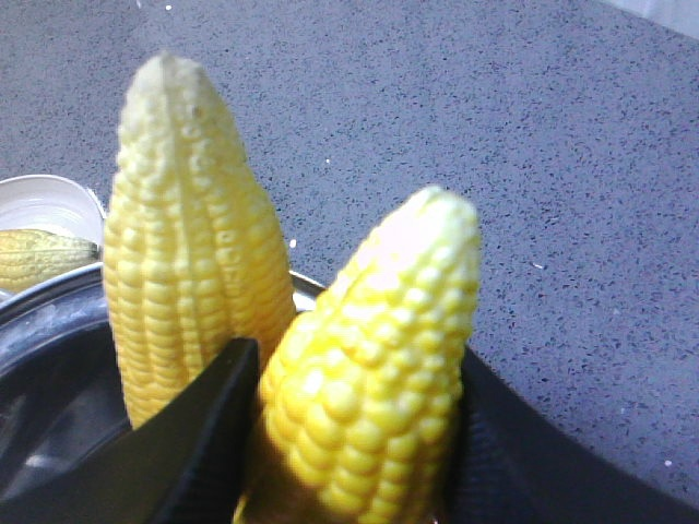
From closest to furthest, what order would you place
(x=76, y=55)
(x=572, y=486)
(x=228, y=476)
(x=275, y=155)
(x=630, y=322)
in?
1. (x=572, y=486)
2. (x=228, y=476)
3. (x=630, y=322)
4. (x=275, y=155)
5. (x=76, y=55)

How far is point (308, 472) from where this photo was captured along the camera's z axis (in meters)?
0.087

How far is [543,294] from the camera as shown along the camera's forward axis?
29.5cm

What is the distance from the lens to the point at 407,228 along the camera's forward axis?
3.54 inches

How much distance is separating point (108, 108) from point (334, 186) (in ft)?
0.810

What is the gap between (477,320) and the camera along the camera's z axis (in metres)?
0.299

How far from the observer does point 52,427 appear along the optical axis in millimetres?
196

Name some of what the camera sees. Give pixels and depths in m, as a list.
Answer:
- held cob (370, 361): 0.085 m

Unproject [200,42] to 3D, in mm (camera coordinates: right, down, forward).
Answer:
(-140, -190, 510)

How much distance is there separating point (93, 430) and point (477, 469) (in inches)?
6.39

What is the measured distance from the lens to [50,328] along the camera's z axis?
0.587ft

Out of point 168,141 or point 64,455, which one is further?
point 64,455

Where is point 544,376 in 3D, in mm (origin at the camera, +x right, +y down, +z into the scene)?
(97, 66, 271)

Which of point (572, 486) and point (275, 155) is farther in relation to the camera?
point (275, 155)

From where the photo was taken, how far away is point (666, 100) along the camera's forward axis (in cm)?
34.8

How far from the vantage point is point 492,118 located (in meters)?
0.371

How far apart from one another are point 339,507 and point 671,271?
0.281 meters
